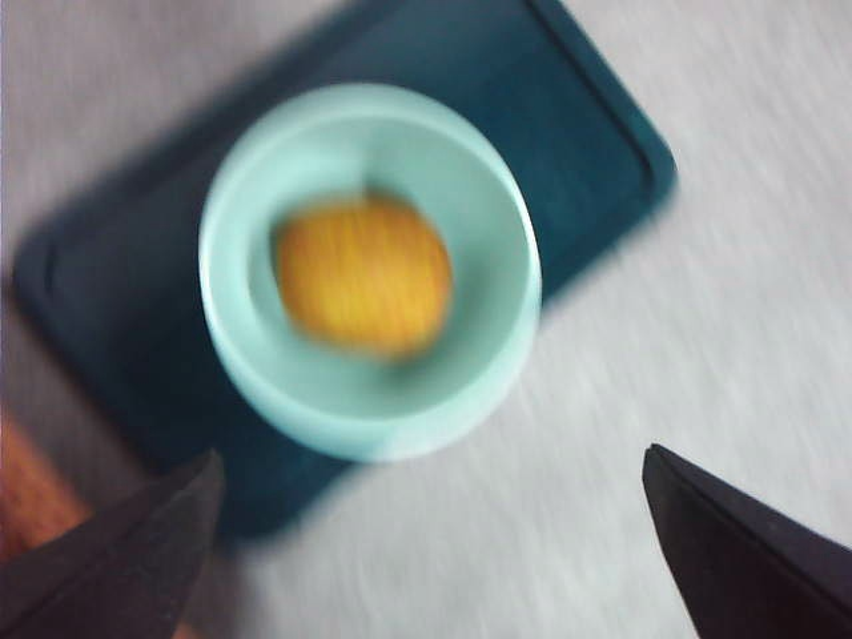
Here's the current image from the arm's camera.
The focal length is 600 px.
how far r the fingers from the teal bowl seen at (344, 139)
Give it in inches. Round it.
6 inches

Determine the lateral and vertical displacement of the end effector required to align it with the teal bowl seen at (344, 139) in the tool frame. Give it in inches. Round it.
1 inch left / 2 inches up

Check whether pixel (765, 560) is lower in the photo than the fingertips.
yes

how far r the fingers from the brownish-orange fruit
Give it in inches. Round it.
5 inches

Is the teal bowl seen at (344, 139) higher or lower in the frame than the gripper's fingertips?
higher

